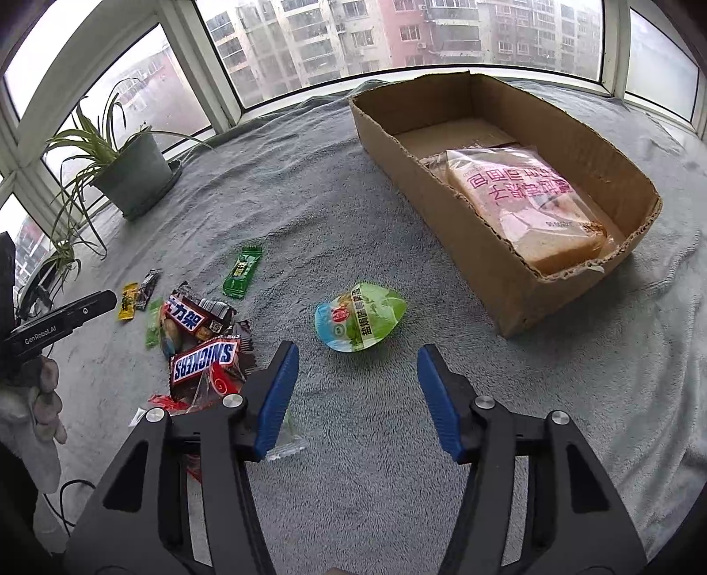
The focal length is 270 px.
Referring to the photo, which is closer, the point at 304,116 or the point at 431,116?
the point at 431,116

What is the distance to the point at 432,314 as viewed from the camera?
158mm

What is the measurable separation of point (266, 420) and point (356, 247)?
0.481 feet

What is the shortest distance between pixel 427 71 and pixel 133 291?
22.51 inches

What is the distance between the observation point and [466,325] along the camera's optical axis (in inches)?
5.86

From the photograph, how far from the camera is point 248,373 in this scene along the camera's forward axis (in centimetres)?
15.5

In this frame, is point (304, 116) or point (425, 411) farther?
point (304, 116)

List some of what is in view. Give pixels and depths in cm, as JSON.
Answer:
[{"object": "green-and-blue round snack pack", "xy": [359, 316], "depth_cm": 14.7}, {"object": "wrapped bread pack", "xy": [526, 199], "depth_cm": 12.7}, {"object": "green candy stick", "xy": [241, 271], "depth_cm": 20.7}, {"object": "cardboard box", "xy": [442, 194], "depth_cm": 13.4}]

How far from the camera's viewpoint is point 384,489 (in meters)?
0.108

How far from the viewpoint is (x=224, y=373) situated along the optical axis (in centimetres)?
14.0

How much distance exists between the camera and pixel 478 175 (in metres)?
0.146

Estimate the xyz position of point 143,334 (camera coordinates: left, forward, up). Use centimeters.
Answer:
(20.8, 20.5, -5.4)

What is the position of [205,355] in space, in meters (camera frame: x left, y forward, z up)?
(0.095, 0.150, -0.048)

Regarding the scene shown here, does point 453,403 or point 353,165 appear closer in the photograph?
point 453,403

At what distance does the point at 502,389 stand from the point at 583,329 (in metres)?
0.070

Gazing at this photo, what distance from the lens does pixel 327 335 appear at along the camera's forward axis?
148 millimetres

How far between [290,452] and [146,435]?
0.097 m

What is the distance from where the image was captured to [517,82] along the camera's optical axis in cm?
34.1
